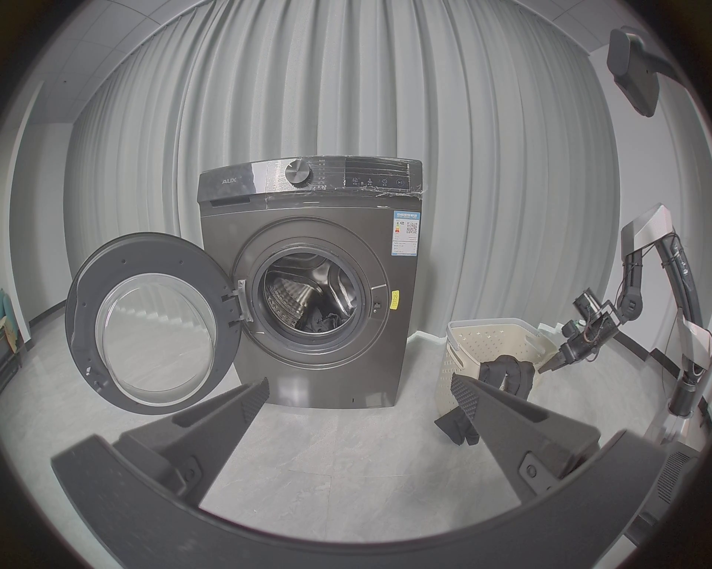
[INFO] the spot at pixel (239,142) camera depth: 31.2 in.
[INFO] estimated depth of the spot at pixel (250,128): 30.9 in.
[INFO] the spot at pixel (239,142) to the spot at pixel (376,143) dist: 28.9 in.
[INFO] estimated 3D distance, the spot at pixel (348,187) to the spot at pixel (382,309): 12.8 in.
[INFO] farther one between the spot at pixel (233,330) and the spot at pixel (376,143): The spot at pixel (376,143).
[INFO] the spot at pixel (348,187) depth from viewpoint: 16.2 in.
[INFO] depth reading for the spot at pixel (382,309): 20.8 in.
[INFO] camera range to the spot at pixel (180,296): 13.5 in.
